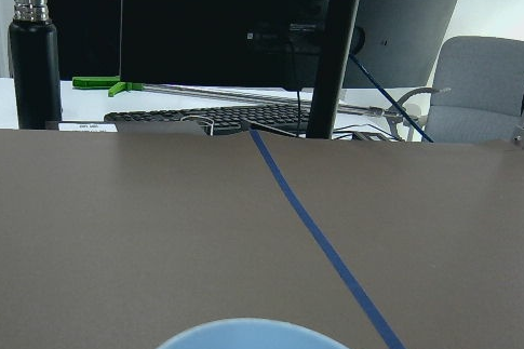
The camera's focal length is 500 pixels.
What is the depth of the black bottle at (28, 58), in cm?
73.9
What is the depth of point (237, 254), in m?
0.376
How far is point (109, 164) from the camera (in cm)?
50.7
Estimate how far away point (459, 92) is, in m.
1.724
